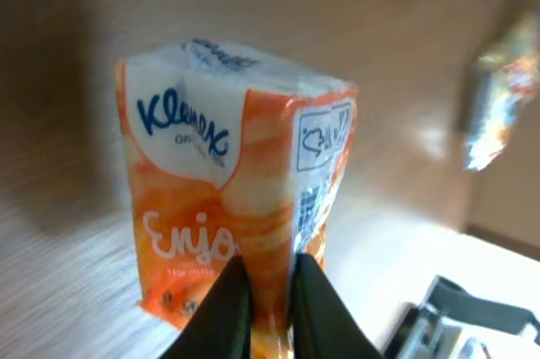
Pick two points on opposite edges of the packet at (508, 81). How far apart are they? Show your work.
Real size ≈ 17.1 cm
Edges: (500, 152), (516, 23)
Size in the image = √((516 − 500)² + (152 − 23)²) = 130 px
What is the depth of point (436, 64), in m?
0.37
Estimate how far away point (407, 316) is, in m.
0.56
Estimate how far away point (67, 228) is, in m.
0.12
